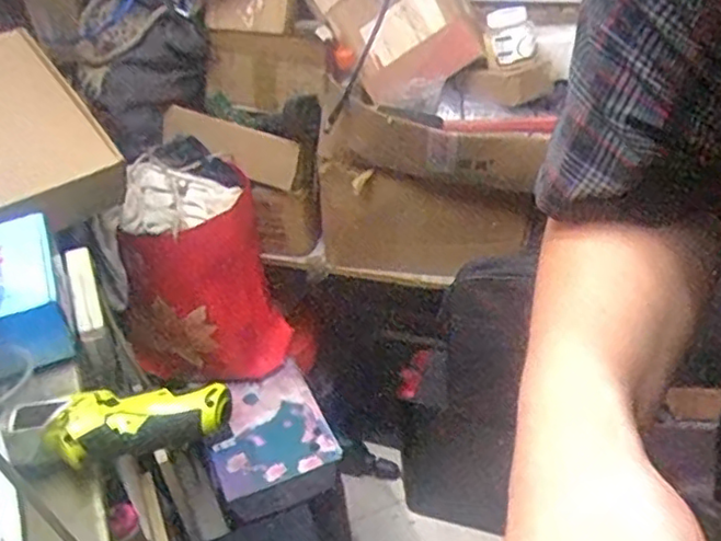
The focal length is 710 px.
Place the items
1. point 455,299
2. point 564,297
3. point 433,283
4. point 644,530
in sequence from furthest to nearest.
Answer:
point 433,283 → point 455,299 → point 564,297 → point 644,530

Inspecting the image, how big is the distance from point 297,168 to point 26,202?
0.519 m

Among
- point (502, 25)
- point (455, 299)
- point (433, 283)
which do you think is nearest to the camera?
point (502, 25)

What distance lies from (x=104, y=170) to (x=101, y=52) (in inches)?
28.96

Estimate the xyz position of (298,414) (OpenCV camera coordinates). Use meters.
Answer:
(-0.114, 0.265, 1.307)

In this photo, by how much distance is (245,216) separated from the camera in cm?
129.8

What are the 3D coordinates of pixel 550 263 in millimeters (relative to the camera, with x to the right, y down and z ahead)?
(103, -4, 384)

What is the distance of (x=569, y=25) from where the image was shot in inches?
43.96

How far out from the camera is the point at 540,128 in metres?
1.074

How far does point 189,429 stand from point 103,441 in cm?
6.7

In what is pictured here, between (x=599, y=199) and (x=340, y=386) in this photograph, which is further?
(x=340, y=386)

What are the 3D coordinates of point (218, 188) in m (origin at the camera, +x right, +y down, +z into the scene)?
(-0.251, -0.144, 1.254)

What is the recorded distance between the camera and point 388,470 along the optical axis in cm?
171.3

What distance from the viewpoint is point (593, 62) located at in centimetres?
33.0

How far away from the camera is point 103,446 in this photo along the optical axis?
557 mm

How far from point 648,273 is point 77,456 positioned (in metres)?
0.442

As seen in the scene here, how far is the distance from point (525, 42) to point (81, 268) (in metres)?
0.721

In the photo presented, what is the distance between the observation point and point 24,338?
0.676 m

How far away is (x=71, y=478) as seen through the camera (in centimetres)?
58.2

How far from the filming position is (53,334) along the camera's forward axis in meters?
0.704

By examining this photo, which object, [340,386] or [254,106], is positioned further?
[340,386]

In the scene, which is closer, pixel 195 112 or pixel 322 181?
pixel 322 181

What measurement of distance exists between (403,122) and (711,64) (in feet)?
2.599
